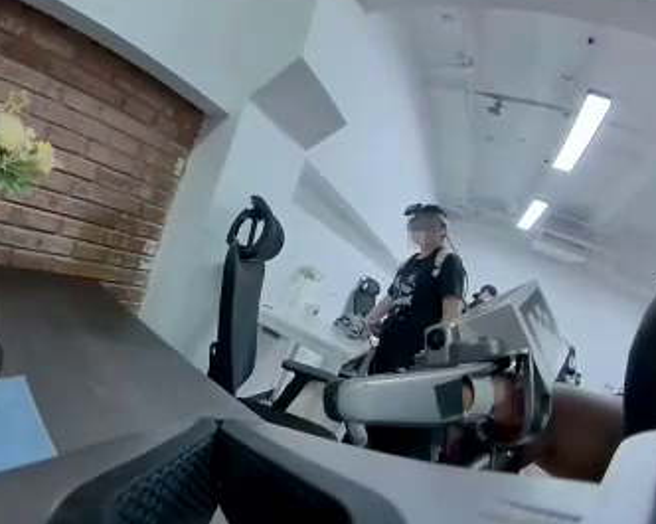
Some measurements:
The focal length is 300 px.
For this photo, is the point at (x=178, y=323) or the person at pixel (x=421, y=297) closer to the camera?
The point at (x=178, y=323)
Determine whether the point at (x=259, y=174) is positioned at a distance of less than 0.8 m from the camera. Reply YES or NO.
NO
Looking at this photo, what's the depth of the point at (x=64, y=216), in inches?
Approx. 23.4 in
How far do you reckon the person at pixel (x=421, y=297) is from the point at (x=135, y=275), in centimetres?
Approx. 129.2 cm
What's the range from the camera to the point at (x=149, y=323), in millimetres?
Approx. 903 mm
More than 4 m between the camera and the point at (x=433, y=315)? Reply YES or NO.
NO
